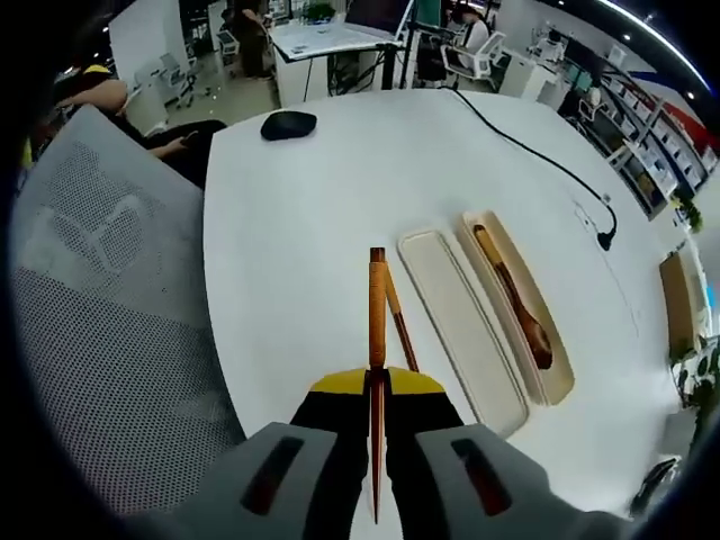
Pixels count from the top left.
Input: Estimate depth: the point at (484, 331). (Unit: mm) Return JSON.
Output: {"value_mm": 212}
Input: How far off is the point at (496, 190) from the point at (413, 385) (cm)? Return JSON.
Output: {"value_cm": 32.3}
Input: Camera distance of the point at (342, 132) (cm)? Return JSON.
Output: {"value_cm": 35.3}
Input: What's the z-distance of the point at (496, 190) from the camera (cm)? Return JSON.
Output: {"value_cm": 31.1}
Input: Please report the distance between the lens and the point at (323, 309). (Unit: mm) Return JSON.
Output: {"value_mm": 217}
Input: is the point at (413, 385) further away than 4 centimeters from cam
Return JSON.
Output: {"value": true}
